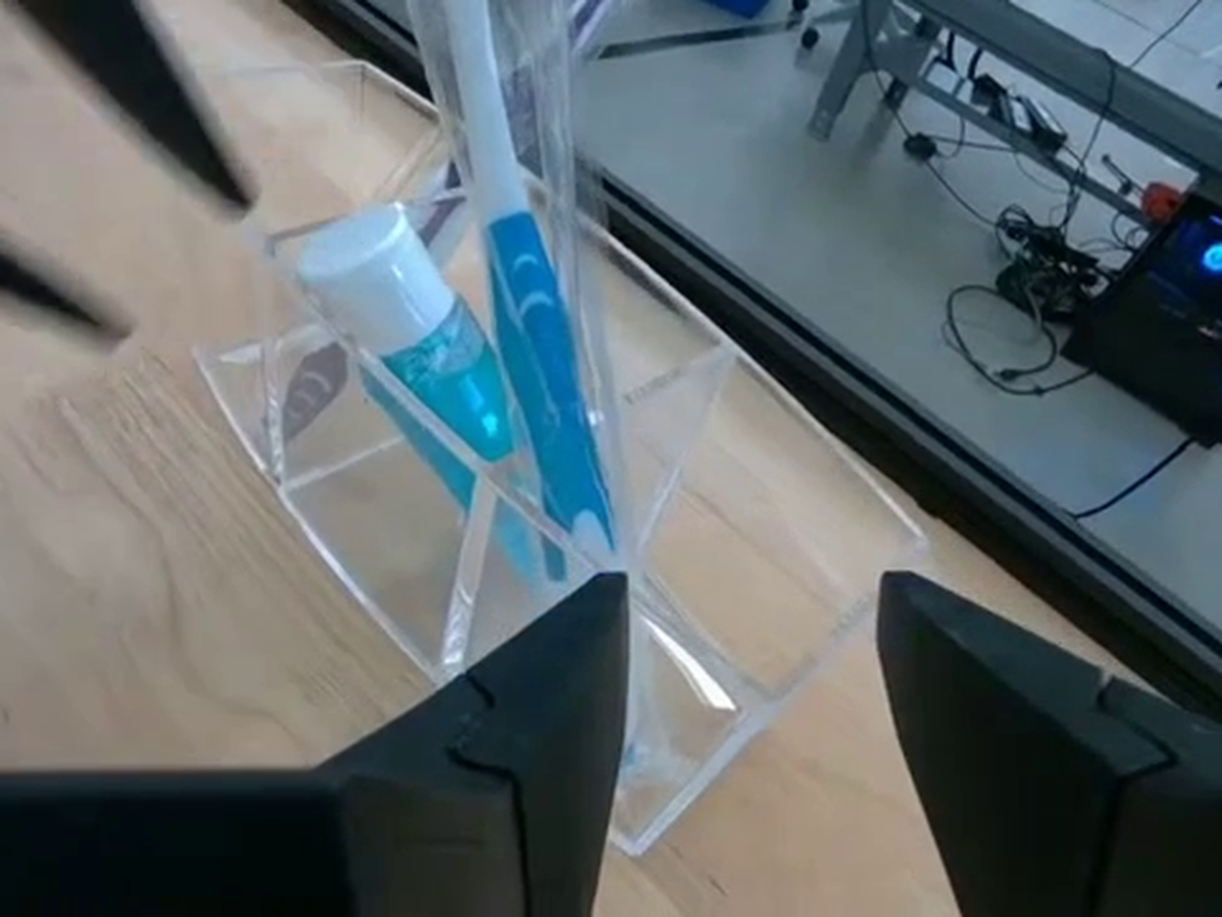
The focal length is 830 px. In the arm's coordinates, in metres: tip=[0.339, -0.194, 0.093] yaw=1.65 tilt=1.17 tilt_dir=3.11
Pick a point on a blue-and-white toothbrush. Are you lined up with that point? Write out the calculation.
Blue-and-white toothbrush: at (523, 284)
Where the gripper would land, going straight down: (603, 864)
Error right in the image ≈ -0.037 m
Error up in the image ≈ 0.036 m
Image right, in the arm's axes = (cos(yaw), sin(yaw)) = (cos(1.65), sin(1.65)) = (-0.079, 0.997)
Image up, in the arm's axes = (-sin(yaw), cos(yaw)) = (-0.997, -0.079)
Move = error right × image right + error up × image up = -0.037 × (-0.079, 0.997) + 0.036 × (-0.997, -0.079) = (-0.033, -0.040) m
Target = tip + move = (0.339, -0.194) + (-0.033, -0.040) = (0.306, -0.234) m
Distance to move = √((-0.033)² + (-0.040)²) = 0.052 m
Lined up (within 0.02 m)? 0.052 ≥ 0.02, so no
